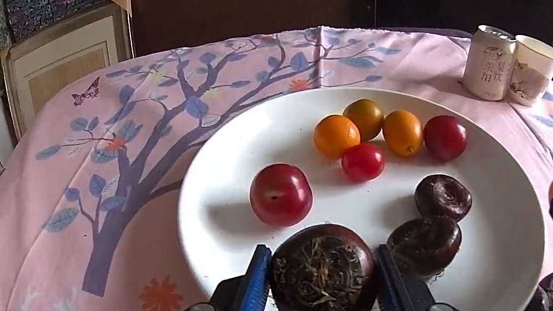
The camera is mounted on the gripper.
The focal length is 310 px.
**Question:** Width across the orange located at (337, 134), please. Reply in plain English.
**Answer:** I'd say 1.4 inches.

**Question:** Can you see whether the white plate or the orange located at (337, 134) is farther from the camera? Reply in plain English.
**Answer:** My answer is the orange.

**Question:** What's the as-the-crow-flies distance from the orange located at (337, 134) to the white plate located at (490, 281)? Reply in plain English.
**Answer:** My estimate is 6.0 inches.

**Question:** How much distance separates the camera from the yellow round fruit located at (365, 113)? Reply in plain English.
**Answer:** Roughly 10.1 inches from the viewpoint.

